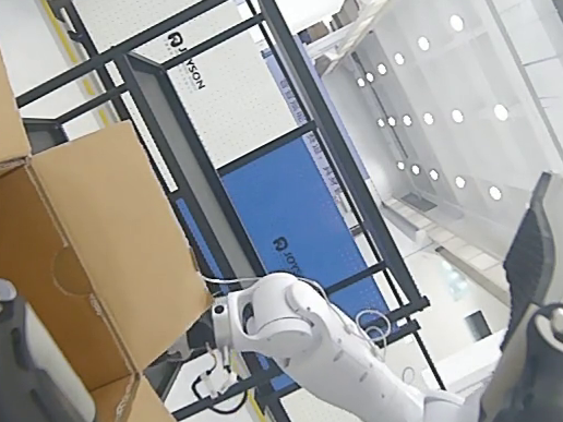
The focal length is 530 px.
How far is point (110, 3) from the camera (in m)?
3.204
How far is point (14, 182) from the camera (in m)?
0.461
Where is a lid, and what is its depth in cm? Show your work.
Position in the image: (109, 201)
Endpoints: (78, 138), (177, 337)
Size in pixels = √((177 − 78)² + (337 − 138)²) = 222 px
Physical size ≈ 22.6 cm
Depth = focal length × physical size ÷ size in pixels = 530 × 22.6 ÷ 222 = 54.0 cm
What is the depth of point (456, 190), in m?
7.671
